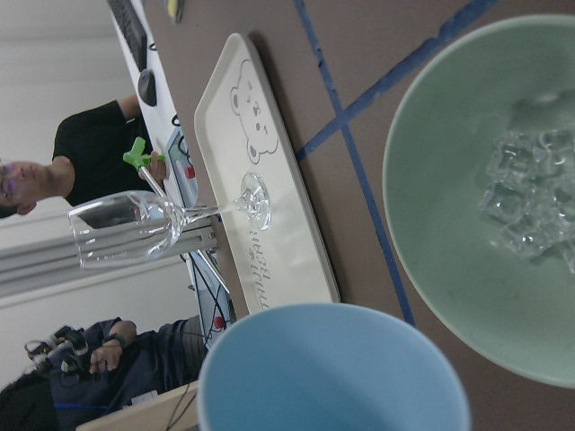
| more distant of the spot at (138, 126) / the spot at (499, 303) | spot at (138, 126) |
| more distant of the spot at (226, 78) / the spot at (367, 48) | spot at (226, 78) |
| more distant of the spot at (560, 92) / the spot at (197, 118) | spot at (197, 118) |
